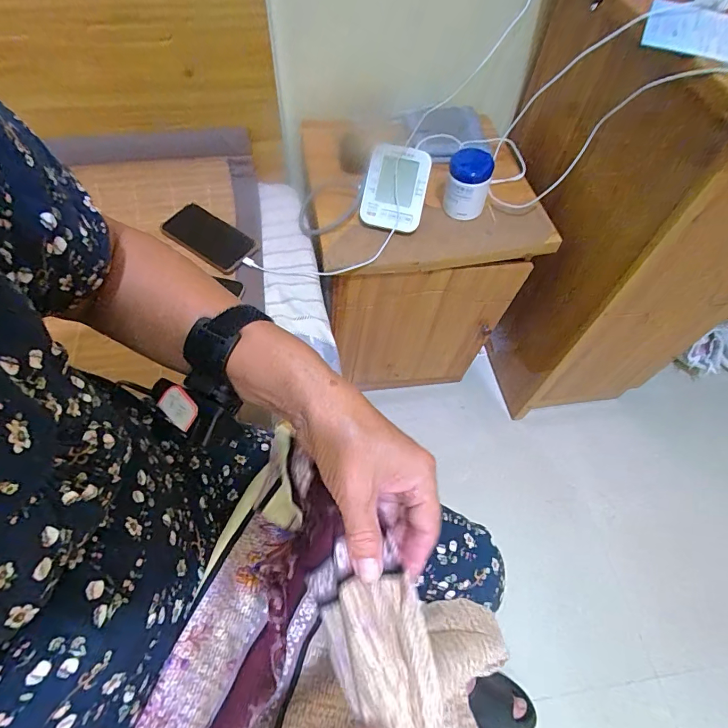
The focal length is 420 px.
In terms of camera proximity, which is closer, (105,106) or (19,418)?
(19,418)

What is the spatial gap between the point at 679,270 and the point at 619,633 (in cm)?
73.5

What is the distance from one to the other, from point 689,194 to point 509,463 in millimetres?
702

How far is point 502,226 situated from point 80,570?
27.03 inches

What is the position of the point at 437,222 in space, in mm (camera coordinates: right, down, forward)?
(127, -246, 721)

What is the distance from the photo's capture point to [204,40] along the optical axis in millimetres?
587

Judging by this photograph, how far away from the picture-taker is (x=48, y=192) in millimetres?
222

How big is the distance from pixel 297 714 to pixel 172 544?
16.6 centimetres

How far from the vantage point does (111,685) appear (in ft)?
0.756

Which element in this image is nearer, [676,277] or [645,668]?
[676,277]

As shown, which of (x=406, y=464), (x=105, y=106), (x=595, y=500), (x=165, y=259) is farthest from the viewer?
(x=595, y=500)

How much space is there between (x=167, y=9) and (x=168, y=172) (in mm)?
227

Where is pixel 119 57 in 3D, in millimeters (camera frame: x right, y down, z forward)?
(-351, -440, 597)

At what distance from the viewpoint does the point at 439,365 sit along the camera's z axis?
40.93 inches

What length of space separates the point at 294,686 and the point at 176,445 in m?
0.218

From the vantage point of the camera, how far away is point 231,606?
322mm

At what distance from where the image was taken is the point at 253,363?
0.923 ft

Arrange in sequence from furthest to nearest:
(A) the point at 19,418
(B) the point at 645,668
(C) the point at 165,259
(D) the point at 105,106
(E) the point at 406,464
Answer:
(B) the point at 645,668
(D) the point at 105,106
(C) the point at 165,259
(E) the point at 406,464
(A) the point at 19,418

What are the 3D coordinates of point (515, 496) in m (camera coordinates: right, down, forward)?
(0.375, 0.328, 1.031)

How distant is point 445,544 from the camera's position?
1.308 feet

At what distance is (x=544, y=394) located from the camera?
1010 millimetres

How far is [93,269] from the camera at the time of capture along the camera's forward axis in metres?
0.264

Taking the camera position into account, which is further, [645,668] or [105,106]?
[645,668]
